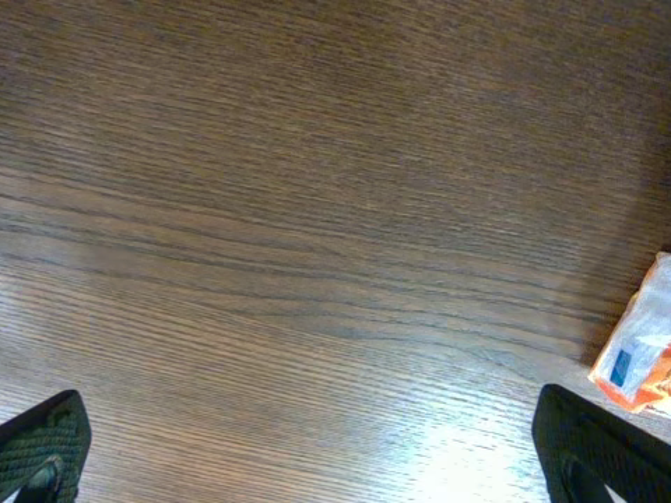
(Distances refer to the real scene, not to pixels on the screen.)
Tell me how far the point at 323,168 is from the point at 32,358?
13.0cm

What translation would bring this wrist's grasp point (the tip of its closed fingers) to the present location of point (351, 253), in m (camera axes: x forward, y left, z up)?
(0.061, -0.011, 0.033)

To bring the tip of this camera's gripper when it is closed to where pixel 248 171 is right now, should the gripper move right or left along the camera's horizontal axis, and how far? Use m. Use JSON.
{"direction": "left", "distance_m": 0.023}

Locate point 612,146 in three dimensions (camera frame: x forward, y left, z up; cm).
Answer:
(14.8, -8.9, 3.4)

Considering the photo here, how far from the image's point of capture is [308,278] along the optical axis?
15.8 centimetres

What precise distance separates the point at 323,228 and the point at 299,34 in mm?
61

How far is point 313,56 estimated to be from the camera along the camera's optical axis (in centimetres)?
13.8

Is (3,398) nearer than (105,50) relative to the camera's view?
No

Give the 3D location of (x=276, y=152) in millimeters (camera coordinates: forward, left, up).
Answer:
(146, 19, 32)

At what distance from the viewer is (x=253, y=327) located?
0.536 ft

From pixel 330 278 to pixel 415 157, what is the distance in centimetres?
5.0

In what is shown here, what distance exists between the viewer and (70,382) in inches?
6.61

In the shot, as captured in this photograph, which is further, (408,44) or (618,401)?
(618,401)

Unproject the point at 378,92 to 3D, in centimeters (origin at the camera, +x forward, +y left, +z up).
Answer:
(14.2, -1.3, 4.9)

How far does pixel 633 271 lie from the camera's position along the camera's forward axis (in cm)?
16.1

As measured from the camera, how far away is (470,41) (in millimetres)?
138

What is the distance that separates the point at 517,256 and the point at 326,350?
0.245 ft

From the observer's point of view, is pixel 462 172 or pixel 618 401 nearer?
pixel 462 172

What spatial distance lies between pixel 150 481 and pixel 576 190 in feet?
0.641

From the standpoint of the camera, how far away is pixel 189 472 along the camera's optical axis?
0.181m

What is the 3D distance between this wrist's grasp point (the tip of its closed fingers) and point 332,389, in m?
0.079

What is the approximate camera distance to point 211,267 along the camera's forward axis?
0.513ft

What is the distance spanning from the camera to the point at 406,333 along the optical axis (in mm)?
165

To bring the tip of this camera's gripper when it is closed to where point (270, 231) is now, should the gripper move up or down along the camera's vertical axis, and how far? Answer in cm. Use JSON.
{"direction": "up", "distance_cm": 4.1}

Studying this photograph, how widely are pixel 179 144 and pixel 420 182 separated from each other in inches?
3.11
